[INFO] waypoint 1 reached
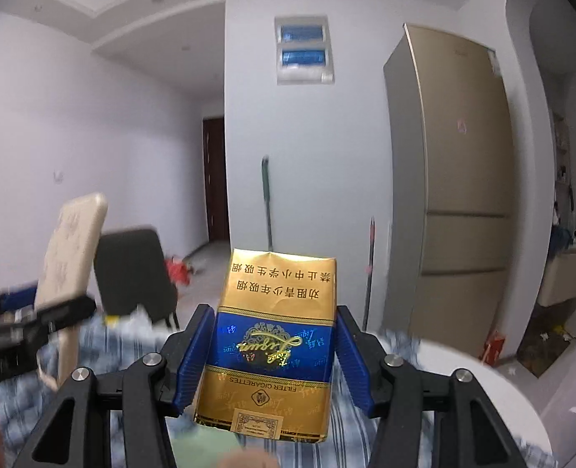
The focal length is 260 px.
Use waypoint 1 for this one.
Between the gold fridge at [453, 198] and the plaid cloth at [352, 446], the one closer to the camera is the plaid cloth.
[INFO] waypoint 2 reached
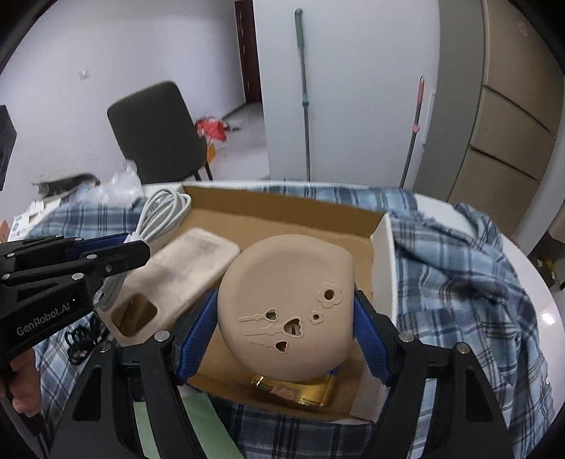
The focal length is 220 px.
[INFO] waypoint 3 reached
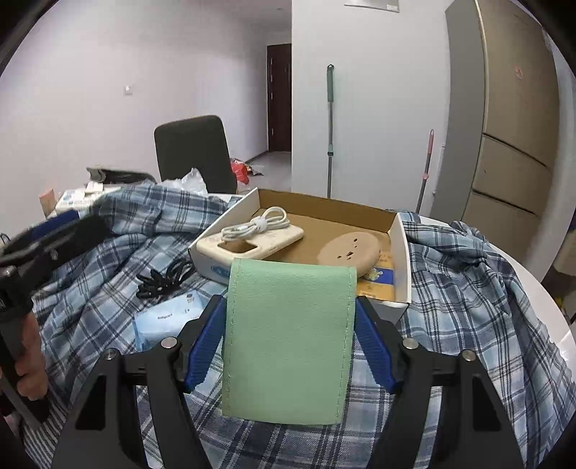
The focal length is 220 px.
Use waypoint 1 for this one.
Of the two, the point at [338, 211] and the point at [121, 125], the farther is the point at [121, 125].
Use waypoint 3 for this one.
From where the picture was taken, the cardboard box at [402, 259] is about 0.24 m away.
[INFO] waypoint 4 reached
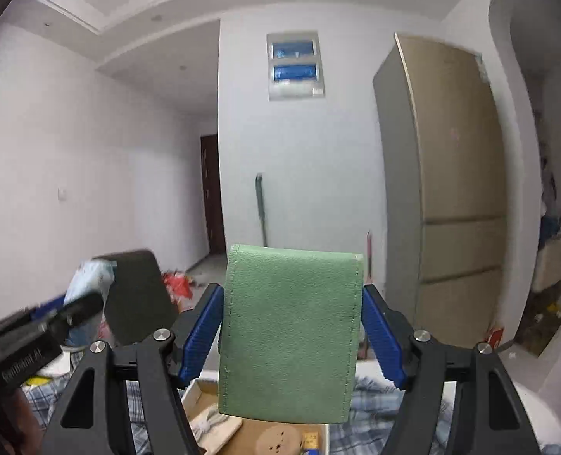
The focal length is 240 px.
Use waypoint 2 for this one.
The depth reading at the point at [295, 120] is 1.09 m.
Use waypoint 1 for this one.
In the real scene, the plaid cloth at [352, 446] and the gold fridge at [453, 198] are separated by 0.95 m, point to point.
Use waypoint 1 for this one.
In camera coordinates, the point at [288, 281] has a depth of 0.11 m.
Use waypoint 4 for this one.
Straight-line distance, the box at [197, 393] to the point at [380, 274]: 1.26 m.
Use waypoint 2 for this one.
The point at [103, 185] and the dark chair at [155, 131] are 0.65 m apart.
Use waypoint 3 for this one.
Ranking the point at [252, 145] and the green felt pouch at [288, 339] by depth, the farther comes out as the point at [252, 145].
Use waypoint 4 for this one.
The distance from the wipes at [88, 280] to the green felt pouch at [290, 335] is 0.16 m.
